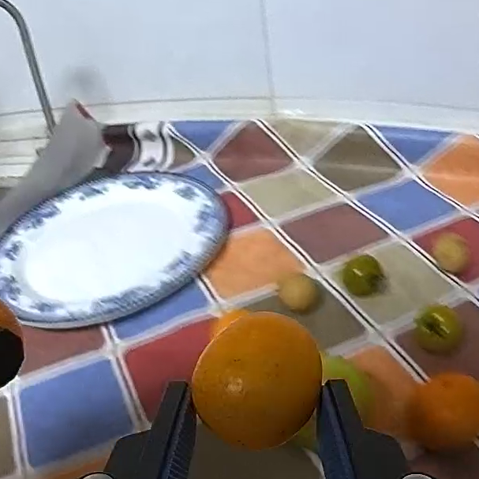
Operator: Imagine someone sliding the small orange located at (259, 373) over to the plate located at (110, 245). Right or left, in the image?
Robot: Left
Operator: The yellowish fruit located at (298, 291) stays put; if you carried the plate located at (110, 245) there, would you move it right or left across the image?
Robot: Right
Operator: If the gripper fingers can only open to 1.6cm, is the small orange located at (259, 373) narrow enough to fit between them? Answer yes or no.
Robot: No
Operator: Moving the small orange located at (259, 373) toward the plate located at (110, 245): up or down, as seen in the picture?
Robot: Up
